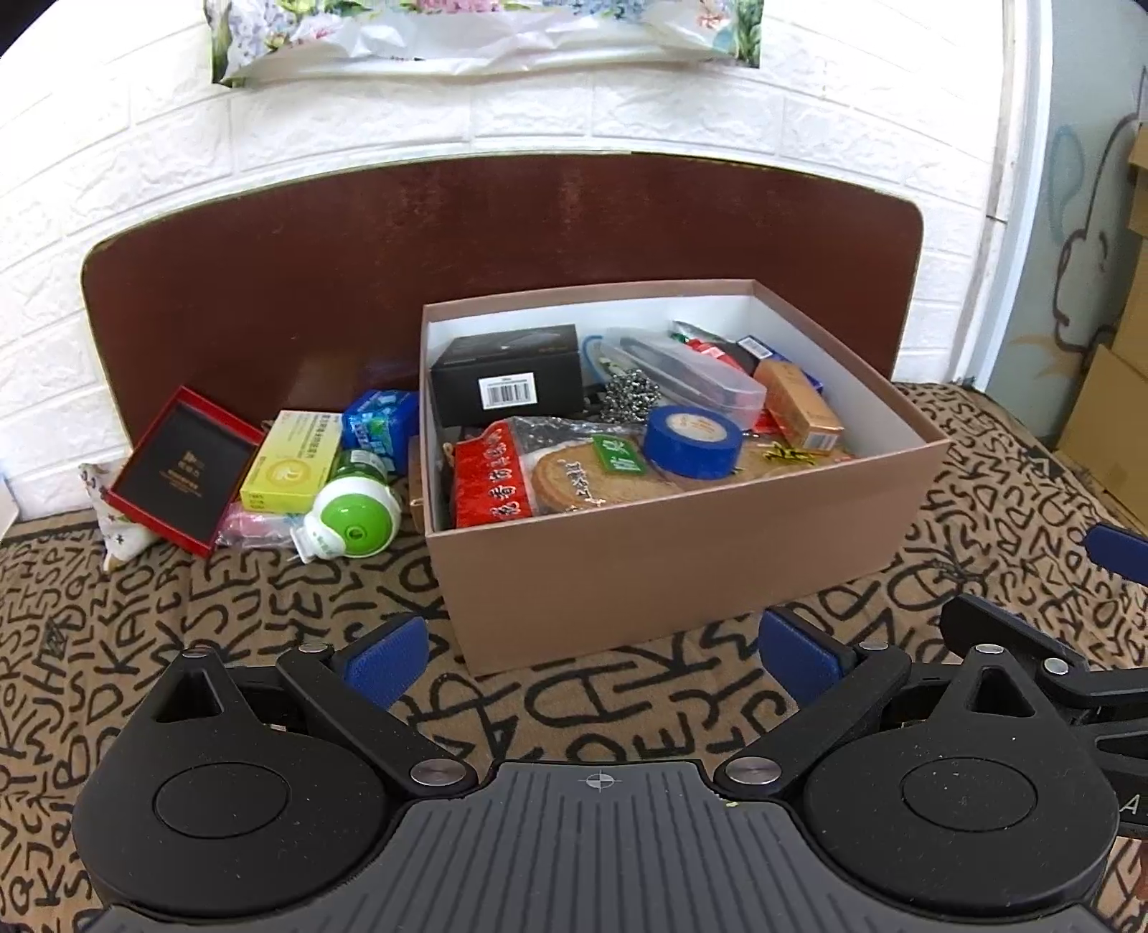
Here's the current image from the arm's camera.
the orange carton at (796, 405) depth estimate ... 0.336 meters
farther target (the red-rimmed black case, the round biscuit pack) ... the red-rimmed black case
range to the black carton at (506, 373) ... 0.348 meters
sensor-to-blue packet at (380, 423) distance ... 0.398 meters
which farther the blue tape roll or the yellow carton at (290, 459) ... the yellow carton
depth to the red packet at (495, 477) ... 0.277 meters
